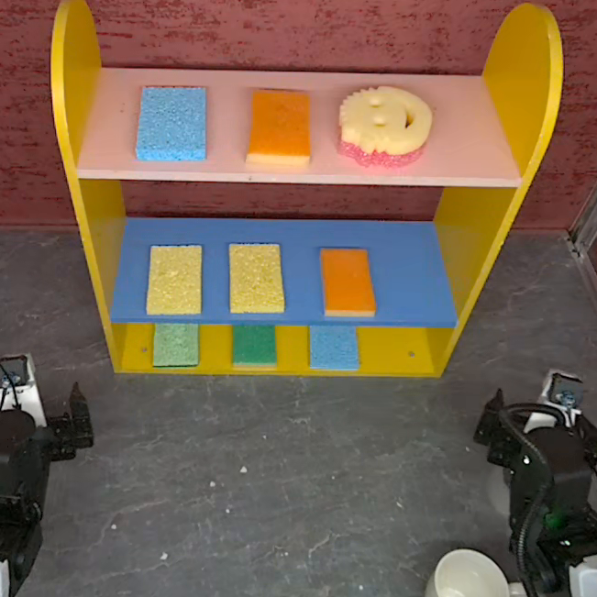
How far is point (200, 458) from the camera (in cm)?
95.2
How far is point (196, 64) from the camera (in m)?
1.00
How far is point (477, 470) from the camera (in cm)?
94.7
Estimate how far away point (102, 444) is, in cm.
96.7
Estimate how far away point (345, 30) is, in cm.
95.8
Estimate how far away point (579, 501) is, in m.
0.66
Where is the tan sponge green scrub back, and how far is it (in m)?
(255, 345), 1.044 m
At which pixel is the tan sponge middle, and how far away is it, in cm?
(348, 276), 97.0 cm
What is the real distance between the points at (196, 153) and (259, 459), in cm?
45.6
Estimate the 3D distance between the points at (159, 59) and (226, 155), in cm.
34.6
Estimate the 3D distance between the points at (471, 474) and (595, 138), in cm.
61.4
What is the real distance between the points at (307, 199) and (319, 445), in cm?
46.6
